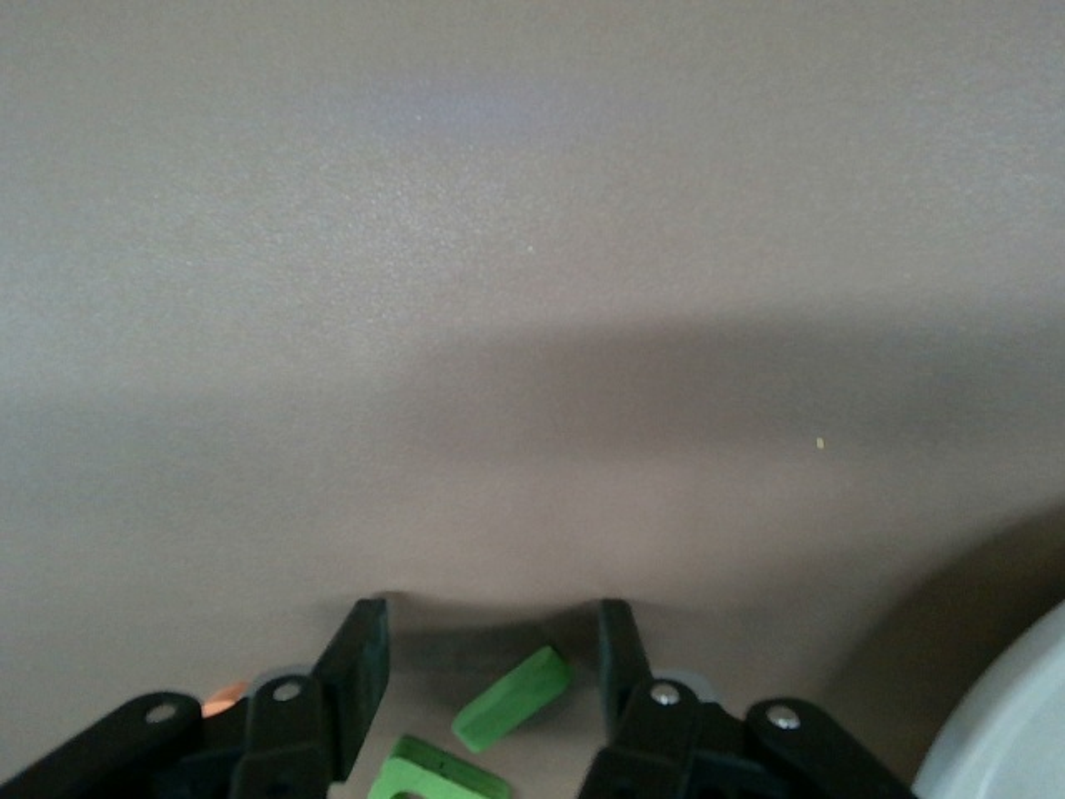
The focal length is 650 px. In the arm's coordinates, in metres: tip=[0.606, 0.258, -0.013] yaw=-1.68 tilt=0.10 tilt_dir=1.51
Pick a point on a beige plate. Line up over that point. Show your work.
Beige plate: pixel (1007, 731)
Spot straight below the gripper: (494, 636)
Gap right in the picture ≈ 0.103 m
Gap up in the picture ≈ 0.002 m
Picture right, in the arm's axes = (cos(yaw), sin(yaw)) = (cos(-1.68), sin(-1.68)) = (-0.109, -0.994)
Picture up, in the arm's axes = (-sin(yaw), cos(yaw)) = (0.994, -0.109)
Move = gap right × picture right + gap up × picture up = 0.103 × (-0.109, -0.994) + 0.002 × (0.994, -0.109) = (-0.009, -0.103) m
New position = tip + move = (0.606, 0.258) + (-0.009, -0.103) = (0.597, 0.155) m
Length of the move = √((-0.009)² + (-0.103)²) = 0.103 m
Lined up before moving (within 0.02 m)? 0.103 ≥ 0.02, so no
